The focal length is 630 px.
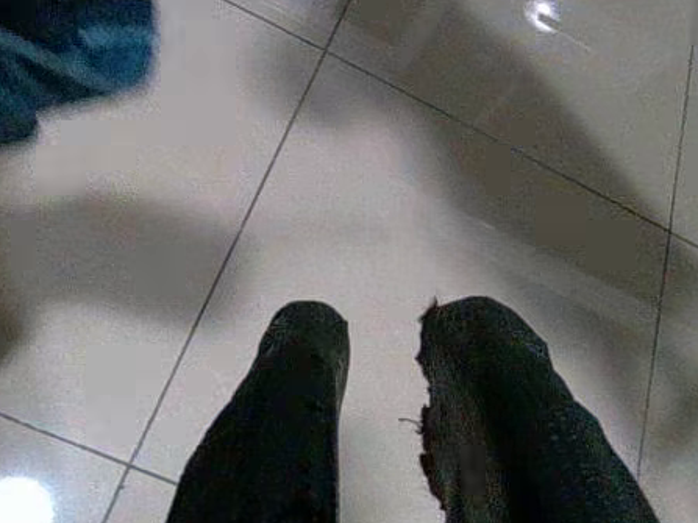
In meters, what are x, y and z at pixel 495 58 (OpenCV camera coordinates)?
(0.223, -0.310, 0.949)

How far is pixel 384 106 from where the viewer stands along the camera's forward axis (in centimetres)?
85.8

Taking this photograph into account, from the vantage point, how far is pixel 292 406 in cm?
7.2

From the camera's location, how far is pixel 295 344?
83 millimetres

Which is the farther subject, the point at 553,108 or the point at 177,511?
the point at 553,108

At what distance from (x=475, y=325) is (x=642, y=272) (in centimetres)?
91.5

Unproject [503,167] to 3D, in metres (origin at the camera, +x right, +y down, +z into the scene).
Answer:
(0.220, -0.135, 0.893)

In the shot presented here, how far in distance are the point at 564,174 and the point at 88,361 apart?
0.69m

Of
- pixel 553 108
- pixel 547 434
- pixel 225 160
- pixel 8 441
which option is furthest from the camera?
pixel 553 108

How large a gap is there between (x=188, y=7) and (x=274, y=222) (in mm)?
317

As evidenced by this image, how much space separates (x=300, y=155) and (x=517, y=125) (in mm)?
345

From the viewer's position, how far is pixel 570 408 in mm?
71

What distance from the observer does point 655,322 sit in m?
0.88

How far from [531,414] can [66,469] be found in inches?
24.47

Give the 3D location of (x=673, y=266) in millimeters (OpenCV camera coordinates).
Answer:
(479, 7, 923)

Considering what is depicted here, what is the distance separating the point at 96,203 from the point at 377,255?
33.8cm

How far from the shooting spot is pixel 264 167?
76.5 cm

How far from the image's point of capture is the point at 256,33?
82.3 cm

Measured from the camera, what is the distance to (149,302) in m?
0.66

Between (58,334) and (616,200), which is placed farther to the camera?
(616,200)

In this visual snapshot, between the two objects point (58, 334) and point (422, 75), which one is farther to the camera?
point (422, 75)

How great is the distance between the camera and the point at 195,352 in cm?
66.4

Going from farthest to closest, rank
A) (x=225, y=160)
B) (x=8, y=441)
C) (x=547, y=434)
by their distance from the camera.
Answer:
1. (x=225, y=160)
2. (x=8, y=441)
3. (x=547, y=434)
